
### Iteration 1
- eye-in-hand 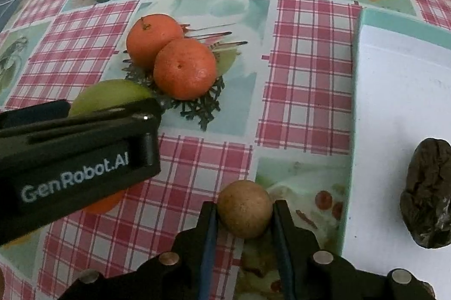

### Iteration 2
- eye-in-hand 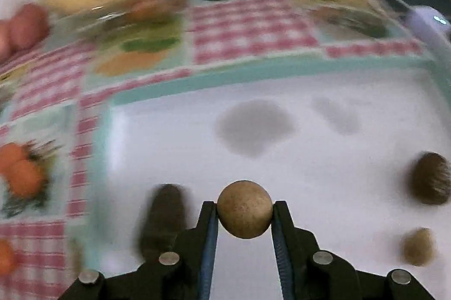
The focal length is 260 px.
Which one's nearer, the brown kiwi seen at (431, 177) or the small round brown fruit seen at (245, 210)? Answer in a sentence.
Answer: Of the brown kiwi seen at (431, 177) and the small round brown fruit seen at (245, 210), the camera is closer to the small round brown fruit.
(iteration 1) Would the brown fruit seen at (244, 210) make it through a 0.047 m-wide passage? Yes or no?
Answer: yes
